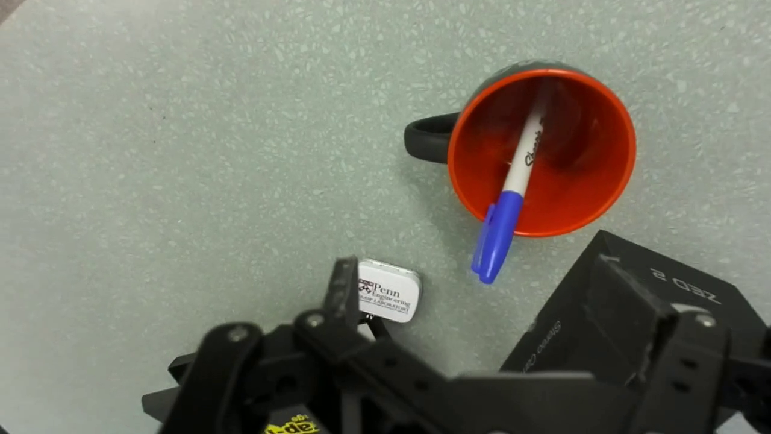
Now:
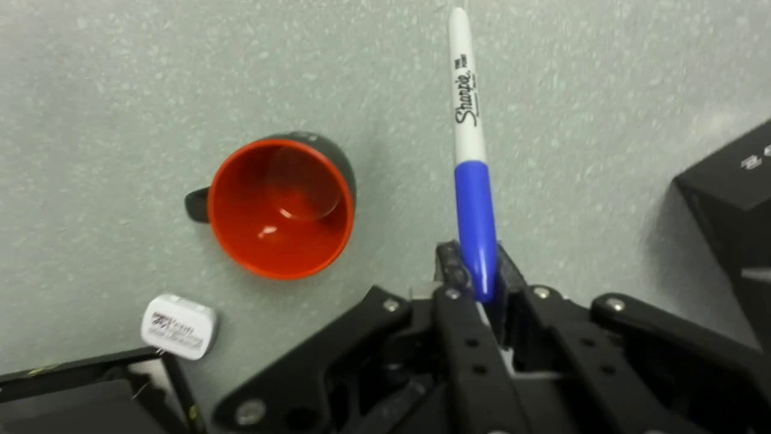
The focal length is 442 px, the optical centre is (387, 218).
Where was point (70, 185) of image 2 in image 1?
[264, 162]
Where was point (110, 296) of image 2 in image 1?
[313, 267]
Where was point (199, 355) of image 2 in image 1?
[408, 318]
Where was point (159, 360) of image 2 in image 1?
[366, 325]
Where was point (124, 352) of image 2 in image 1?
hidden
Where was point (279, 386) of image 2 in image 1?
on the gripper
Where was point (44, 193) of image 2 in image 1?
[242, 174]
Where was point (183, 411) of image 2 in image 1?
hidden
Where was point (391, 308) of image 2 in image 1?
on the gripper
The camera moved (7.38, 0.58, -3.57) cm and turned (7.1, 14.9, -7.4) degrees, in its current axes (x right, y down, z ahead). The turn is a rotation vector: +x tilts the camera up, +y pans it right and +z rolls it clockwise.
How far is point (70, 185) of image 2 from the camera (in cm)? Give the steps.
In image 1: (264, 162)
Lens distortion: small
Without the rotation = (264, 162) rotated by (-7.1, -14.9, 7.4) degrees = (136, 189)
Parallax in x = 136 - 70 = 66 px
Pixels from centre = 136 - 387 = -251 px
Depth = (focal length · move right - pixels from centre · move ahead) / parallax = (442 · 7.38 - (-251) · (-3.57)) / 66 = (3261.96 - 896.07) / 66 = 2365.89 / 66 = 35.8 cm
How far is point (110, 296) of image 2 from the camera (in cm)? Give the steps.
In image 1: (313, 267)
Lens distortion: small
Without the rotation = (313, 267) rotated by (-7.1, -14.9, 7.4) degrees = (173, 311)
Parallax in x = 173 - 110 = 63 px
Pixels from centre = 173 - 387 = -214 px
Depth = (focal length · move right - pixels from centre · move ahead) / parallax = (442 · 7.38 - (-214) · (-3.57)) / 63 = (3261.96 - 763.98) / 63 = 2497.98 / 63 = 39.7 cm
